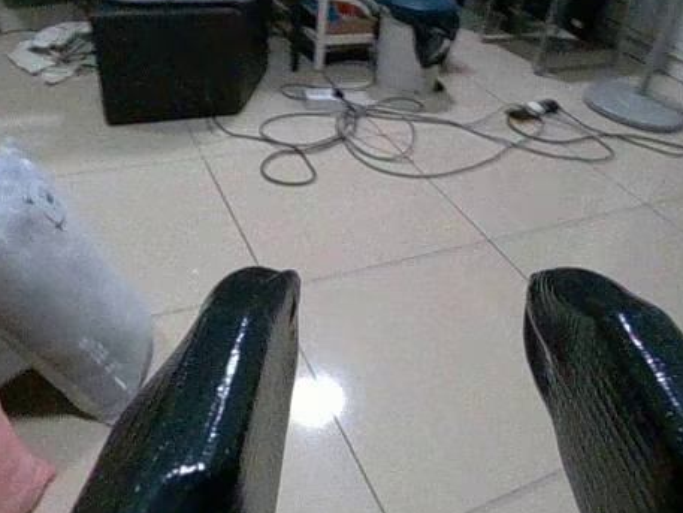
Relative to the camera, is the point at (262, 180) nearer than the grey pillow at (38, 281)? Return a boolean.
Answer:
false
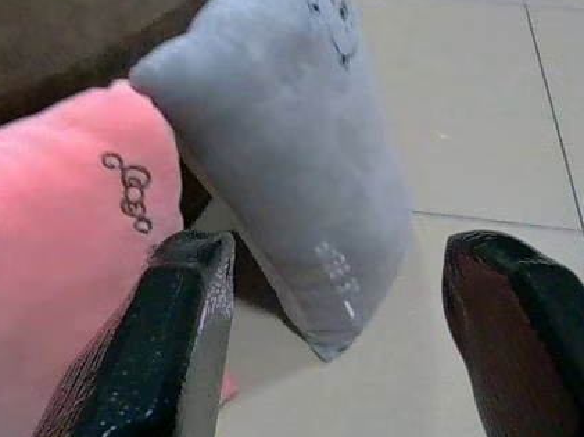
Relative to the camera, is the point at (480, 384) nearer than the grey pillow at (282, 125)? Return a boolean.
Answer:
true
